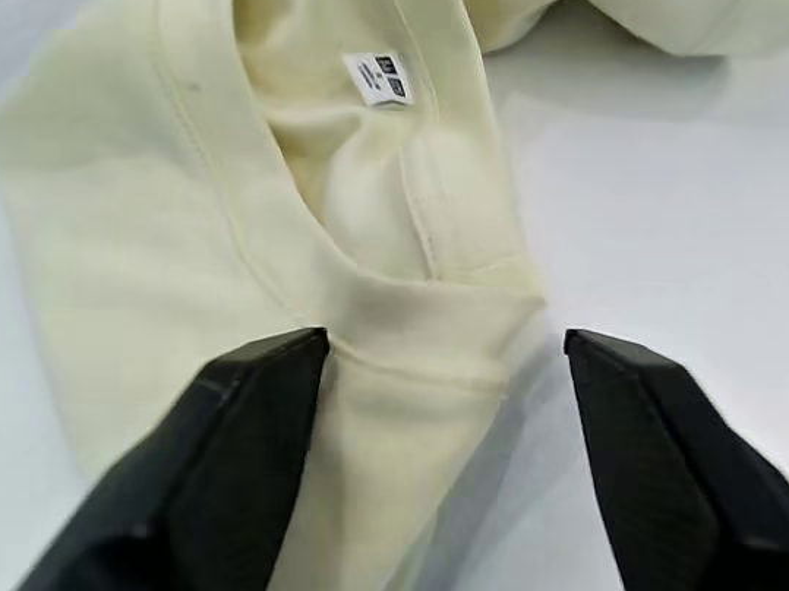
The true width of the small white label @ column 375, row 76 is 1.6 centimeters.
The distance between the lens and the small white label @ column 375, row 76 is 13.1 centimeters.
